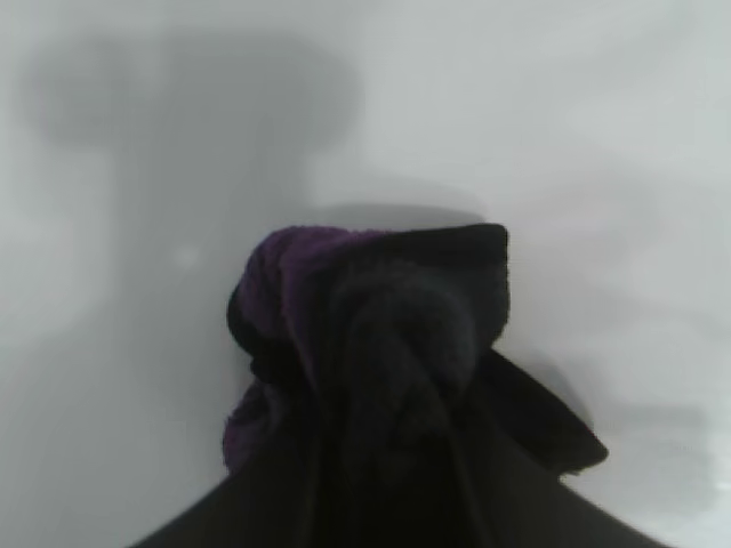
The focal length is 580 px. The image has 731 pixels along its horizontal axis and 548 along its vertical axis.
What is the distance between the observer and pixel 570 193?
14.3cm

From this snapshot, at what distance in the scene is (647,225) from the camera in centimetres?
14.1

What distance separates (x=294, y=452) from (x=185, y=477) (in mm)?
83

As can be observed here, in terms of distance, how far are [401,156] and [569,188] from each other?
4.1 cm

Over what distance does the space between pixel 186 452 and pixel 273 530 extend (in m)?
0.098

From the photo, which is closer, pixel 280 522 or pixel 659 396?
pixel 280 522

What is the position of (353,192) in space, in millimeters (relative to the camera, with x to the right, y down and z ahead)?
(-4, -18, 148)

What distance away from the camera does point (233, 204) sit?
5.96 inches

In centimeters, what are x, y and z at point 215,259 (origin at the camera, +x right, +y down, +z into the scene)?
(-4.0, -0.1, 15.2)

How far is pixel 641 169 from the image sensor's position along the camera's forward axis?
14.0 centimetres

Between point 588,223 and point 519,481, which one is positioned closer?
point 519,481

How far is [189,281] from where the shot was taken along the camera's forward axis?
15.3cm

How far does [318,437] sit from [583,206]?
8.9cm

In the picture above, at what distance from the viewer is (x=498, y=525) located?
0.217 feet

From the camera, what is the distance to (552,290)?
0.472ft

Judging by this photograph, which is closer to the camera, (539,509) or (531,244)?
(539,509)

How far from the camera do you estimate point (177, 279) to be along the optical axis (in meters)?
0.154

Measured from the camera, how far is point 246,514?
0.228ft

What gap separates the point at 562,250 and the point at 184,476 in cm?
11.2

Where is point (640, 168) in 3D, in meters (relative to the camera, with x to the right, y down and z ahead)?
(0.064, -0.022, 0.140)

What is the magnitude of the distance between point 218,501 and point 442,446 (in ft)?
0.109
